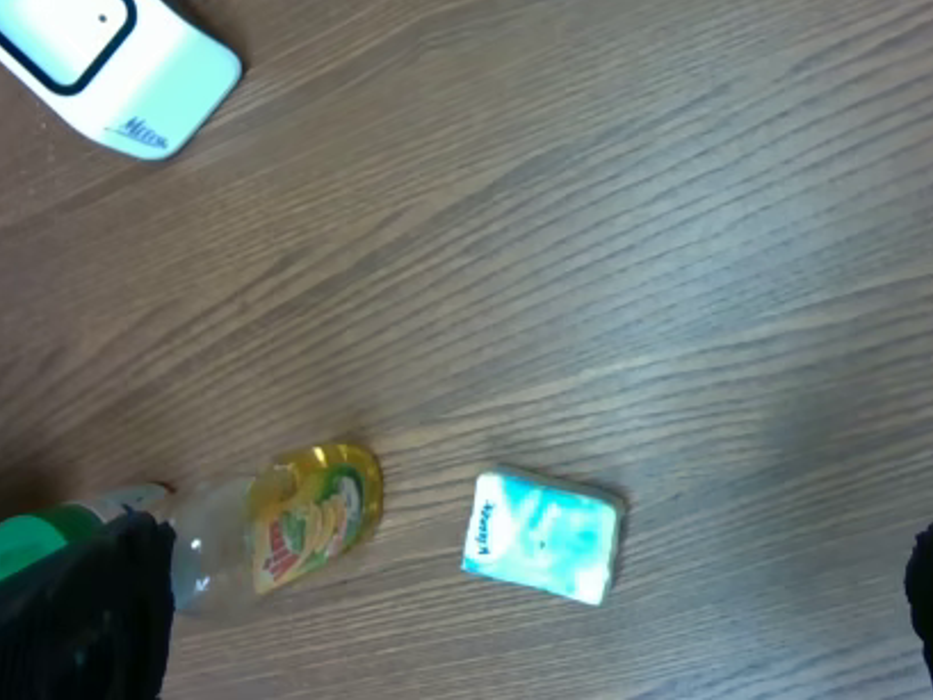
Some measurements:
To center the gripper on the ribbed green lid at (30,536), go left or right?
left
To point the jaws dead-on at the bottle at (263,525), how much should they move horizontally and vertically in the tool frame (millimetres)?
left 130 millimetres, down 157 millimetres
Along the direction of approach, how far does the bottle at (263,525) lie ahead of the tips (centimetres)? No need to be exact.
18 centimetres
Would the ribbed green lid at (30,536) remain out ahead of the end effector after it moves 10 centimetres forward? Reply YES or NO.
YES
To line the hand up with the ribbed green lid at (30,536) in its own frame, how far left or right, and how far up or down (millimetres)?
left 274 millimetres, down 203 millimetres
